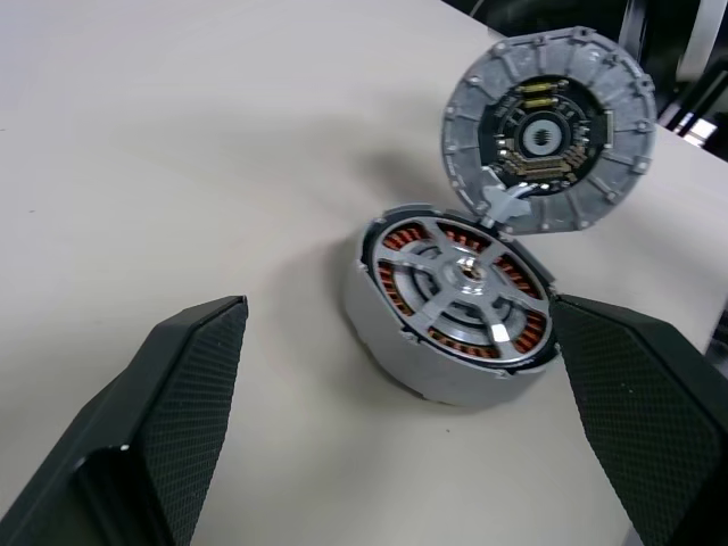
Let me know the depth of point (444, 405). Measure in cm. 16.7 centimeters
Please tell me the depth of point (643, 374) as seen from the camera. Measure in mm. 69 millimeters
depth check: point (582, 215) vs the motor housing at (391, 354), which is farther Point (582, 215)
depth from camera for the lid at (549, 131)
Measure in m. 0.189 meters
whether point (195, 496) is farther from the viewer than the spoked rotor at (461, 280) Nope
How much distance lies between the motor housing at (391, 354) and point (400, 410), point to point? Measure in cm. 2.0 centimeters
